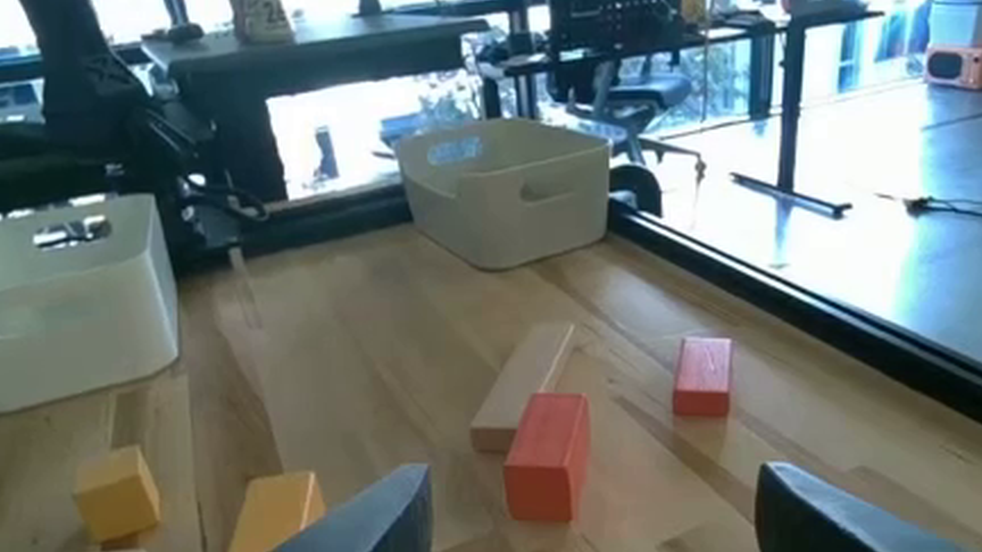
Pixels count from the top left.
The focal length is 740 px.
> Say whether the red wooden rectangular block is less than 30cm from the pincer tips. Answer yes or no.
yes
